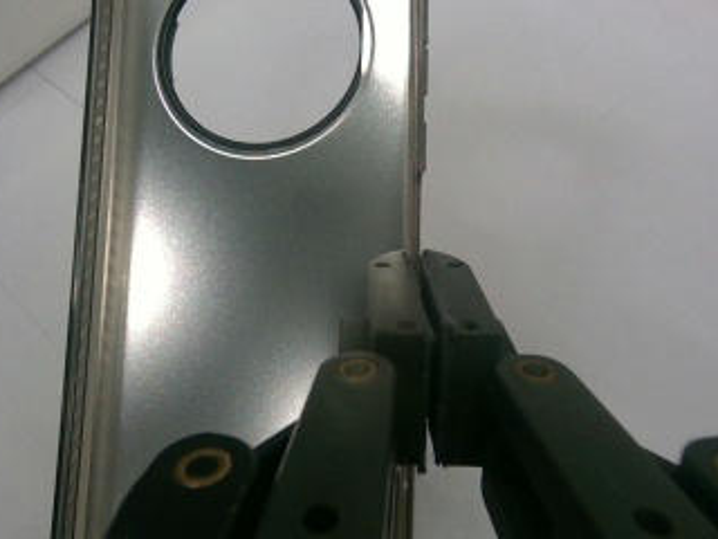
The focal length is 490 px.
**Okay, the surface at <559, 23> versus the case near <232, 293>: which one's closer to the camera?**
the case near <232, 293>

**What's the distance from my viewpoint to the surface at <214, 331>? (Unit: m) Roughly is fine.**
about 0.10m

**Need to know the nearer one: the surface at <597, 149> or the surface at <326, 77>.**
the surface at <597, 149>

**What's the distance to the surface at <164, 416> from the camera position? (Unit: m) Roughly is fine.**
about 0.10m

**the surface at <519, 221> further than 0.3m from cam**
no

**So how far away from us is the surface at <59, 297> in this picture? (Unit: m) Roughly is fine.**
about 0.23m

